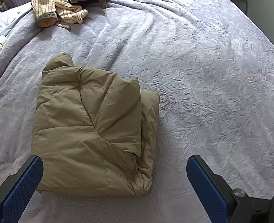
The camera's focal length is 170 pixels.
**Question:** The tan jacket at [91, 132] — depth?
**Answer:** 338 mm.

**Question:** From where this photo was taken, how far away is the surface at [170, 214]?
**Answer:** 308 mm.

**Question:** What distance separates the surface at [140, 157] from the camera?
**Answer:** 348 mm.

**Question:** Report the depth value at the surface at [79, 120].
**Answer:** 348 mm.

